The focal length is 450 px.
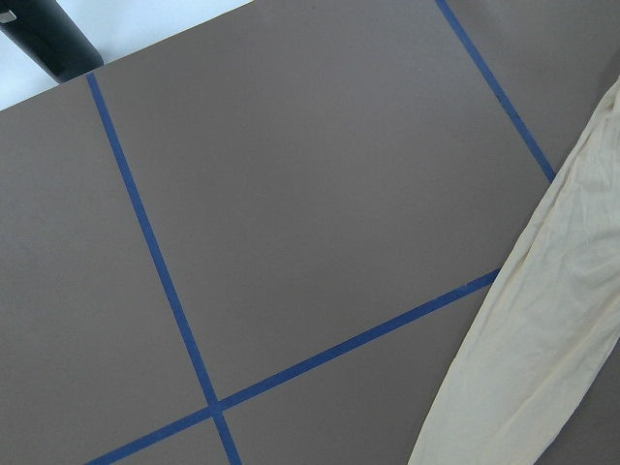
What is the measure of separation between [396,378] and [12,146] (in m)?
0.482

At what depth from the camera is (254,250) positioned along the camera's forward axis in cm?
46.0

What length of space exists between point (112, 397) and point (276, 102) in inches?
13.60

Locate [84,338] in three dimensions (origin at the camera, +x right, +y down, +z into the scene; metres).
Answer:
(-0.225, 0.103, 0.449)

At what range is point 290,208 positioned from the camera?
18.41 inches

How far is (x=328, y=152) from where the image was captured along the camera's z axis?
48.0cm

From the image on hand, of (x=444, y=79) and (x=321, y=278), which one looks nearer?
(x=321, y=278)

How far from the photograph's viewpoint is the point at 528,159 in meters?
0.465

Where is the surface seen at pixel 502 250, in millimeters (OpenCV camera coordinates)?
(190, 15, 446)

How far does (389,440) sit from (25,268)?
0.404 m

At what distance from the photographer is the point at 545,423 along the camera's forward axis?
40.3 cm

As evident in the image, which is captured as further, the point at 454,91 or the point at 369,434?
the point at 454,91

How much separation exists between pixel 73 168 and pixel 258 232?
21.9cm

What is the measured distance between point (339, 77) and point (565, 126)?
24.4 cm

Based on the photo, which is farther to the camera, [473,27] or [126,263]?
[473,27]

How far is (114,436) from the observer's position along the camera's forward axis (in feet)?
1.398

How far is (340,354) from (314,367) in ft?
0.092

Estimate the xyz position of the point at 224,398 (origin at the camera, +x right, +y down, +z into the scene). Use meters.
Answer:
(-0.082, 0.155, 0.428)

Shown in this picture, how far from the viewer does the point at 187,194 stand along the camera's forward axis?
47.8 centimetres

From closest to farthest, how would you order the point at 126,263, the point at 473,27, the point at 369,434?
1. the point at 369,434
2. the point at 126,263
3. the point at 473,27

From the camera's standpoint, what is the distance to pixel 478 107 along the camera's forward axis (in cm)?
48.2

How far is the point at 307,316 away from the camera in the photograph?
0.442m

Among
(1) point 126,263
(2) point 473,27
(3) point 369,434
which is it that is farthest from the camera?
(2) point 473,27
